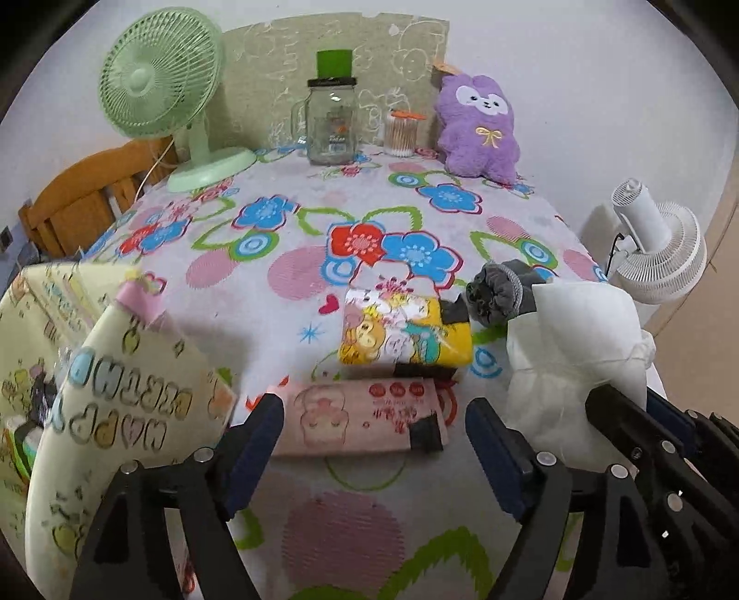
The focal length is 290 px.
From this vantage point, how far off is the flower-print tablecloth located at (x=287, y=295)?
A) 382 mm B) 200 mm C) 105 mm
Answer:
B
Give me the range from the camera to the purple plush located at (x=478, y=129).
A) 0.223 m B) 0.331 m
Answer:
B
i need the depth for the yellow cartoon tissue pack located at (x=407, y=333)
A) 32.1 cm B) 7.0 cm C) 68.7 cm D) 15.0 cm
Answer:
D
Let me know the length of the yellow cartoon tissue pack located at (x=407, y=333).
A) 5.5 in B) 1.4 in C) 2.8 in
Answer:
C
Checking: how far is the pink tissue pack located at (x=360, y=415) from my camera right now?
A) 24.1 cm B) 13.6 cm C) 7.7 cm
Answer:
B
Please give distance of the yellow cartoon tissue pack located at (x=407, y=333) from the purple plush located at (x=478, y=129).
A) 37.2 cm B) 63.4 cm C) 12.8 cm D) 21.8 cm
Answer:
A
